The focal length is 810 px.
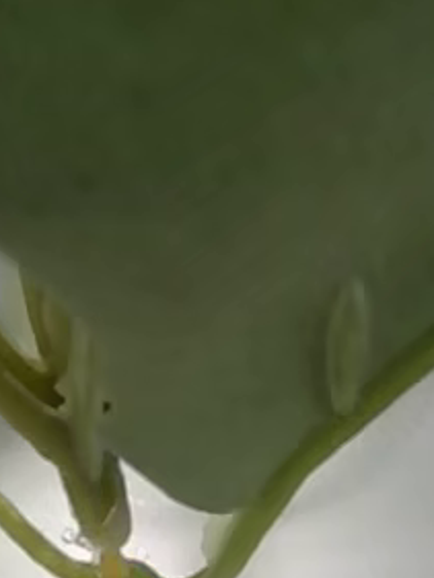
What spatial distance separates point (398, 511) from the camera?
91 mm

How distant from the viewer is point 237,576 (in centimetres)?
9.3

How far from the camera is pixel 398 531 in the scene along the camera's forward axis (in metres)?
0.092

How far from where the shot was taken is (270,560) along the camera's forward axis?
0.304 ft

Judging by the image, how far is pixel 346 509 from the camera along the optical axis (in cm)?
9.1

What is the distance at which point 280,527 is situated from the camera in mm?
91
